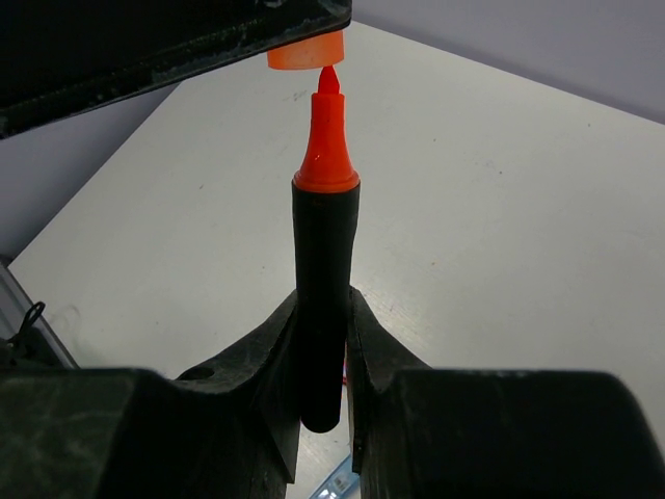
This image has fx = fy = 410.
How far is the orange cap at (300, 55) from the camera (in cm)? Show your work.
Actual size ~ 1.6 cm
Edge pixels: (268, 62), (343, 46)
Size in the image = sqrt((343 - 268)**2 + (62 - 46)**2) = 77 px
Depth = focal length * actual size / size in the image = 410 * 1.6 / 77 = 8.5 cm
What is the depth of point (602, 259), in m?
0.45
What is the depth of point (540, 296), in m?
0.45
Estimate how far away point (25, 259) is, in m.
0.69
